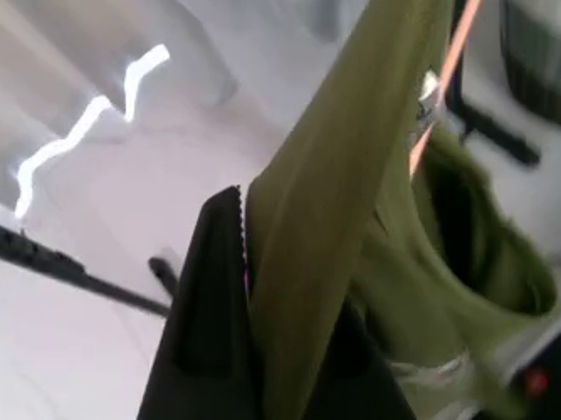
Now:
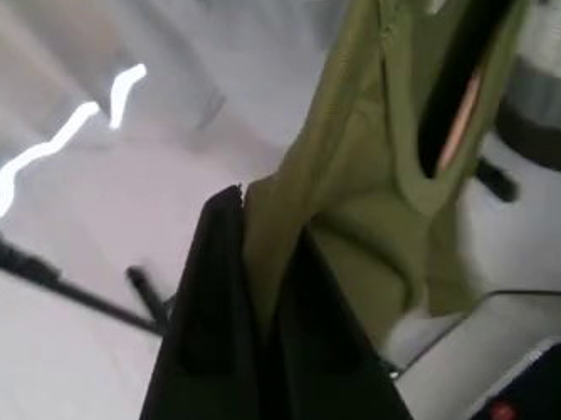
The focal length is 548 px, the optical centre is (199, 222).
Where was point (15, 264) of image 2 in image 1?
[40, 262]
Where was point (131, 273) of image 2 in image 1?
[153, 263]
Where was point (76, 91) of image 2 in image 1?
[86, 86]
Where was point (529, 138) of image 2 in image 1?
[549, 102]
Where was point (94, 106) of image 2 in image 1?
[106, 100]
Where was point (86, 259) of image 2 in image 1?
[108, 252]
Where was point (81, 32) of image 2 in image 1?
[88, 27]
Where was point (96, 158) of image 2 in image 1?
[112, 152]
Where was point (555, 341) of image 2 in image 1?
out of view
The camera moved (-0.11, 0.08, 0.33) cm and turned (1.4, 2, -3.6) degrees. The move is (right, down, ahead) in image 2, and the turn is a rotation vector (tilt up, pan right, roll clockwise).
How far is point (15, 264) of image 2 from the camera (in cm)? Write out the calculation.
In image 1: (40, 262)
Lens distortion: small
With the camera's turn undone = (40, 262) rotated by (-1.4, -2, 3.6) degrees = (16, 265)
Parallax in x = 16 - 15 = 1 px, too small to triangulate
Depth by eye ≈ 72.1 cm
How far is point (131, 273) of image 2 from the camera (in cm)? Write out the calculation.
In image 1: (153, 263)
Lens distortion: small
With the camera's turn undone = (153, 263) rotated by (-1.4, -2, 3.6) degrees = (131, 273)
Parallax in x = 131 - 131 = 0 px, too small to triangulate
Depth by eye ≈ 127.3 cm
